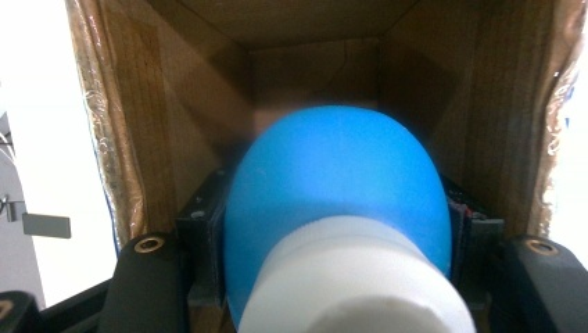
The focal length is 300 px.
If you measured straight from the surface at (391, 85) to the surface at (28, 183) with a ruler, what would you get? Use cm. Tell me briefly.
Close to 31.4cm.
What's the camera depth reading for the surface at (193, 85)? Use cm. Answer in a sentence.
The depth is 11.7cm.
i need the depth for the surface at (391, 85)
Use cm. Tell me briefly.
Somewhere near 19.1cm.
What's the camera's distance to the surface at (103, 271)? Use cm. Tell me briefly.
Somewhere near 27.7cm.
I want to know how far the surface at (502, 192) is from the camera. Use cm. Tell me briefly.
Around 7.3cm.
